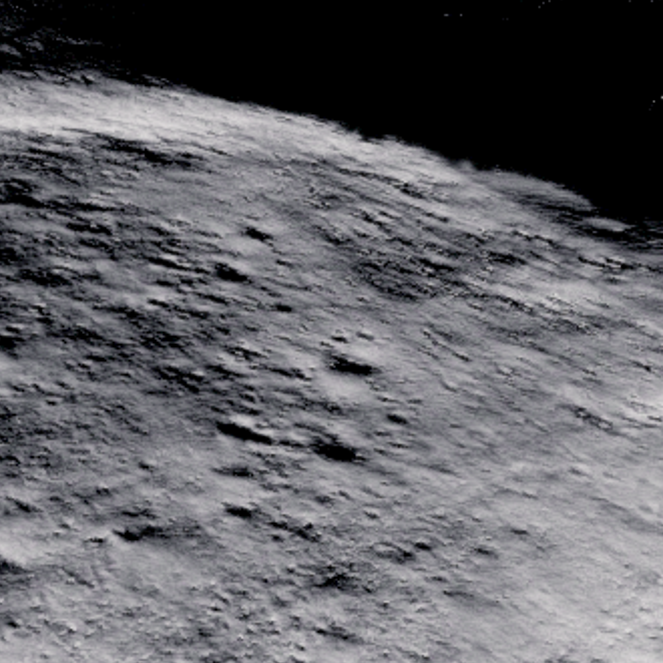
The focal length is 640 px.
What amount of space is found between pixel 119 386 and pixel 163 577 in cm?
546

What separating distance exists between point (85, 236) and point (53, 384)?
293 inches

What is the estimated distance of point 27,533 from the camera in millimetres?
12355

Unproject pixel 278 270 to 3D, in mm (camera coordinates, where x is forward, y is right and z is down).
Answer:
(21020, -1636, -2079)

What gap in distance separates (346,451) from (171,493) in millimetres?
3667

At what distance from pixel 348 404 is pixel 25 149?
20205mm

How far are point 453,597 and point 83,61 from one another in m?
43.4

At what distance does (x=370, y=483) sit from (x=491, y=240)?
14300 millimetres

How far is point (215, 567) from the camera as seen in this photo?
39.3 ft

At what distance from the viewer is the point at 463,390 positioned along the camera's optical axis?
16.8 metres

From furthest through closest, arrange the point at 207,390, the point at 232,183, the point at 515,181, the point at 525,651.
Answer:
the point at 515,181
the point at 232,183
the point at 207,390
the point at 525,651

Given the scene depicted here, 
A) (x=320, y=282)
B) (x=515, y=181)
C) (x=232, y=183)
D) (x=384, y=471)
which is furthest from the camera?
(x=515, y=181)

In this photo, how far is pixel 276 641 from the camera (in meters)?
10.8

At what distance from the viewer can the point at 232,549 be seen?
1231 centimetres

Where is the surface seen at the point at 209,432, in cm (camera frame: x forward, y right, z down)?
(1483, -255, 210)

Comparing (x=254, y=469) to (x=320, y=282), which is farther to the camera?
(x=320, y=282)

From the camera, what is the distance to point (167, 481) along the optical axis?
13570 mm

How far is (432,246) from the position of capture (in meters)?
23.9

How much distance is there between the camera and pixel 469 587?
11846mm

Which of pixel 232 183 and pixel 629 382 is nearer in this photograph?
pixel 629 382

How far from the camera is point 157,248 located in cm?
2145

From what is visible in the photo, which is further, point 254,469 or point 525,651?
point 254,469

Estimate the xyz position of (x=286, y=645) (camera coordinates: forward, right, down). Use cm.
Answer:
(1079, -61, 474)
